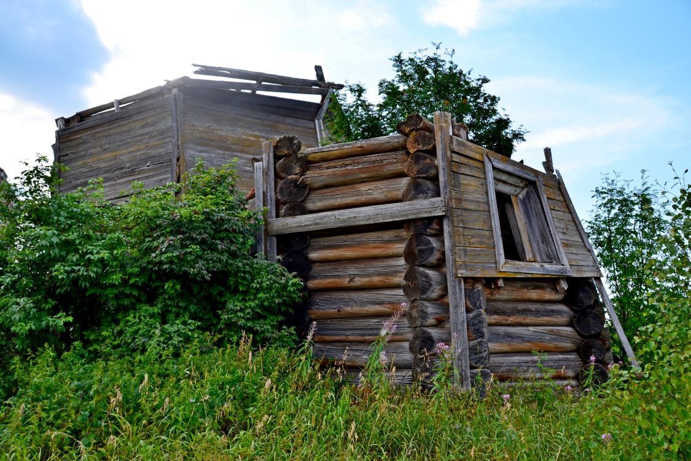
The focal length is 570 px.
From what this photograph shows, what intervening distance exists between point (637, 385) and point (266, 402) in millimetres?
3239

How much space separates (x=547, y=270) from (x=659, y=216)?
523 cm

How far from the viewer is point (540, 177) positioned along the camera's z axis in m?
10.4

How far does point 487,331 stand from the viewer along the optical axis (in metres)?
8.13

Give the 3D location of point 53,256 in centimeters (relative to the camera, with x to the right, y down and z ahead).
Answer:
(-384, 34, 748)

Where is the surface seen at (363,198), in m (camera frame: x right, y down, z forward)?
(0.26, -0.47, 8.41)

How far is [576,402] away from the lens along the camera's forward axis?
8.25 metres

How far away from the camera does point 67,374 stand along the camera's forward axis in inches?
233

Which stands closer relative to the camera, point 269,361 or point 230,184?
point 269,361

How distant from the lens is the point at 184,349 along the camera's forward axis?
697cm

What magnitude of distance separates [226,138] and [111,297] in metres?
8.53

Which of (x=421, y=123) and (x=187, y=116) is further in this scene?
(x=187, y=116)

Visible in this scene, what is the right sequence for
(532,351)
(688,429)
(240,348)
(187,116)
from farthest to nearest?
(187,116)
(532,351)
(240,348)
(688,429)

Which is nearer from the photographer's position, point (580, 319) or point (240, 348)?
point (240, 348)

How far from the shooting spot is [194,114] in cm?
1509

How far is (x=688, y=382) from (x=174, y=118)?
44.3 ft

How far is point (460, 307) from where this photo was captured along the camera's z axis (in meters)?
7.61

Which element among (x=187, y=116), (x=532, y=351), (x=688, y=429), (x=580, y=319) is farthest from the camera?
(x=187, y=116)

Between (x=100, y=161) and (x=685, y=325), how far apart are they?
50.3ft

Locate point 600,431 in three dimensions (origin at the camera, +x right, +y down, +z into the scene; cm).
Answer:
(217, 171, 486)

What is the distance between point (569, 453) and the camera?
520 centimetres

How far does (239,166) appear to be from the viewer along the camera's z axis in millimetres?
15273

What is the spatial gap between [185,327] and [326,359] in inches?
86.4
